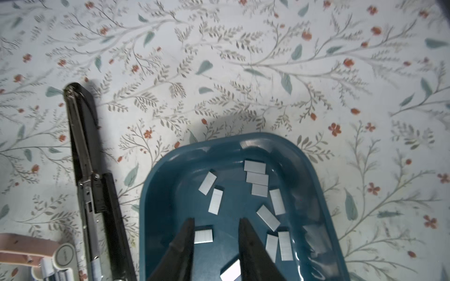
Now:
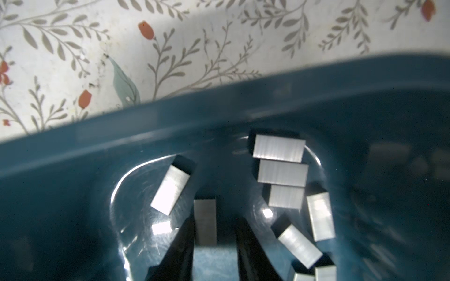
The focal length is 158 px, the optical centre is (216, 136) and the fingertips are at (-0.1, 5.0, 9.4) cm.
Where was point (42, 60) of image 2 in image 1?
[164, 130]
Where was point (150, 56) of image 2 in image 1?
[204, 130]
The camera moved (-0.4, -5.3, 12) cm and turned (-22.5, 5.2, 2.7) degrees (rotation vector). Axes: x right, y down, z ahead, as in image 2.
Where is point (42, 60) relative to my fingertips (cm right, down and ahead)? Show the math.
Same point in image 1: (164, 130)
Lens distortion: small
With the camera's turn undone = (164, 130) rotated by (22.5, -5.2, -2.7) degrees = (139, 65)
Disparity in x = 139 - 42 = 97 px
Pixels from centre = 139 - 216 = -77 px
Depth = (focal length · move right - pixels from centre · move ahead) / disparity = (158 · (-0.4) - (-77) · 12) / 97 = (-63.2 - (-924)) / 97 = 860.8 / 97 = 8.9 cm
Right of the camera ≈ -9.8 cm
Down from the camera ≈ -4.0 cm
From the fingertips = (right, down, depth) - fingertips = (-9.8, -4.0, 8.9) - (-0.1, 5.0, 9.4) = (-9.7, -9.0, -0.5) cm
Would the fingertips close on that exact spot? no
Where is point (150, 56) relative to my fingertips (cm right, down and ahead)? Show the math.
Same point in image 1: (204, 130)
Lens distortion: small
With the camera's turn undone = (204, 130) rotated by (22.5, -5.2, -2.7) degrees = (185, 64)
Disparity in x = 185 - 150 = 35 px
Pixels from centre = 185 - 216 = -31 px
Depth = (focal length · move right - pixels from centre · move ahead) / disparity = (158 · (-0.4) - (-31) · 12) / 35 = (-63.2 - (-372)) / 35 = 308.8 / 35 = 8.8 cm
Right of the camera ≈ -3.7 cm
Down from the camera ≈ -4.2 cm
From the fingertips = (right, down, depth) - fingertips = (-3.7, -4.2, 8.8) - (-0.1, 5.0, 9.4) = (-3.6, -9.2, -0.6) cm
Would the fingertips close on that exact spot? no
